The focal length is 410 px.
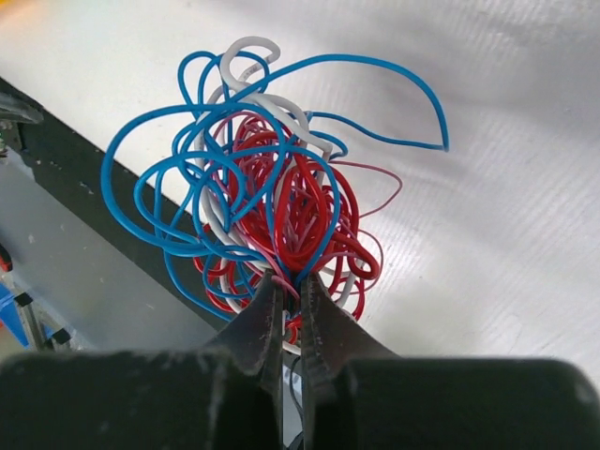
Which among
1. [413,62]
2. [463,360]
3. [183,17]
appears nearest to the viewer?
[463,360]

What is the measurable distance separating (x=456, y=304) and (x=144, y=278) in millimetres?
367

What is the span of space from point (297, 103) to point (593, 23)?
0.499 feet

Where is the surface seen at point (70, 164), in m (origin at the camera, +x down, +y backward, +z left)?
(-0.069, -0.458, 0.262)

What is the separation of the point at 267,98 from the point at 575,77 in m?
0.136

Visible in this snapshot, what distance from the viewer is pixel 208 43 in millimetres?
274

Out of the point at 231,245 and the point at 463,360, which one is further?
the point at 231,245

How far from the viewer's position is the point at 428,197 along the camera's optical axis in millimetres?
237

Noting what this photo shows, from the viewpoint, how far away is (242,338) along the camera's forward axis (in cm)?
8.3

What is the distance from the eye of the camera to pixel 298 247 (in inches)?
5.18

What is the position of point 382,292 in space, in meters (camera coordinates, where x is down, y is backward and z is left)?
(0.049, -0.289, -0.059)

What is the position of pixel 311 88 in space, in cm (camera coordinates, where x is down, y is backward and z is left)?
(-8.3, -24.6, -0.7)

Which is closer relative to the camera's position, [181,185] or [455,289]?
[455,289]

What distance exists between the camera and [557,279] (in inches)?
8.55

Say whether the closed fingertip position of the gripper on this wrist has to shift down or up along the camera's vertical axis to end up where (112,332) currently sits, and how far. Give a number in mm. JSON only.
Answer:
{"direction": "down", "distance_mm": 151}

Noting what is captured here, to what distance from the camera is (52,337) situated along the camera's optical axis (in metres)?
0.773

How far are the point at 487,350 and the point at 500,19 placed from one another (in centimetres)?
19.4

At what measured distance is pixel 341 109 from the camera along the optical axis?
242mm

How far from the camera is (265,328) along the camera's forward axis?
8.9 centimetres

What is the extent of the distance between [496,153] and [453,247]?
63mm

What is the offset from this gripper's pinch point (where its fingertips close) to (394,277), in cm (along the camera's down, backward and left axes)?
(1.6, -12.8, -6.7)

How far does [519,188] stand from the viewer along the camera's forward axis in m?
0.207

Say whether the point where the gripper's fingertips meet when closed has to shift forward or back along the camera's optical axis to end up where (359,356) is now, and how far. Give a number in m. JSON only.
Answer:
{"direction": "back", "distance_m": 0.078}

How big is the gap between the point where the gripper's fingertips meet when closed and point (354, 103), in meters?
0.129

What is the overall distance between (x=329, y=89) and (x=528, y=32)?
0.342 feet

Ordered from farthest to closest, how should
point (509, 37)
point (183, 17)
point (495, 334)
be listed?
point (183, 17)
point (495, 334)
point (509, 37)

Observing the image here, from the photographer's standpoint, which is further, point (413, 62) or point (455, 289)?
point (455, 289)
